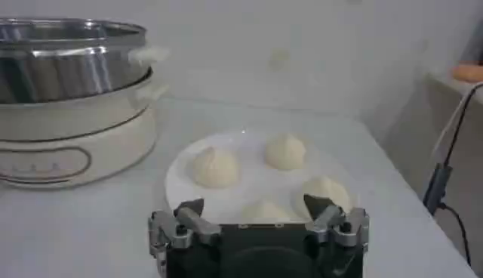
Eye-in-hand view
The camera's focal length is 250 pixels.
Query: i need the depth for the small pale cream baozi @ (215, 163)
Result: 17.2 in
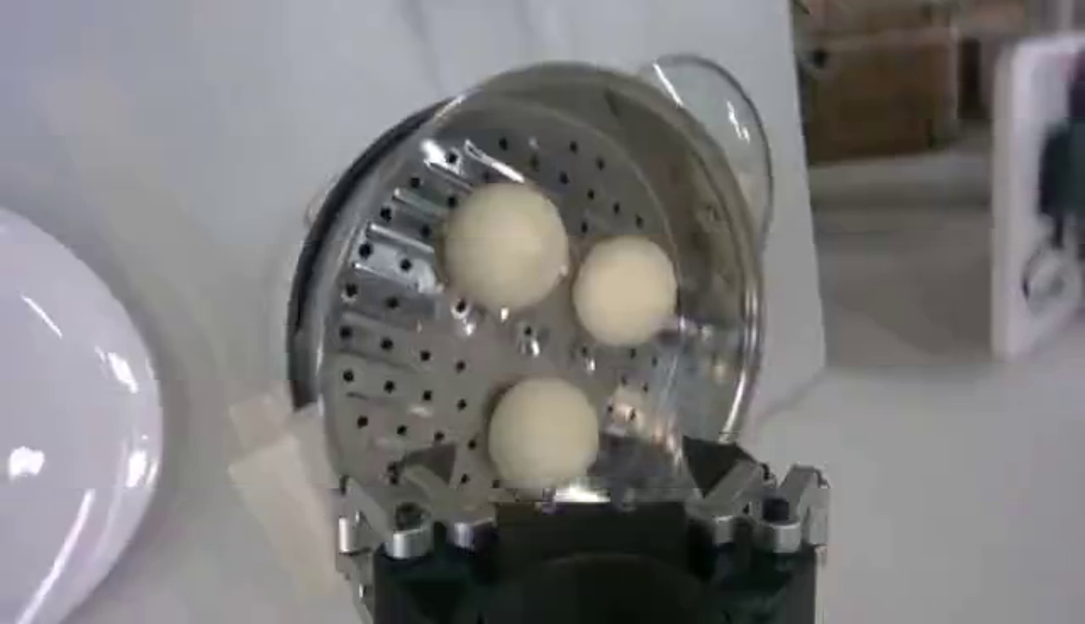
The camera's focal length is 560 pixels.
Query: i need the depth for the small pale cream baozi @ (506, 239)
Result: 11.8 in
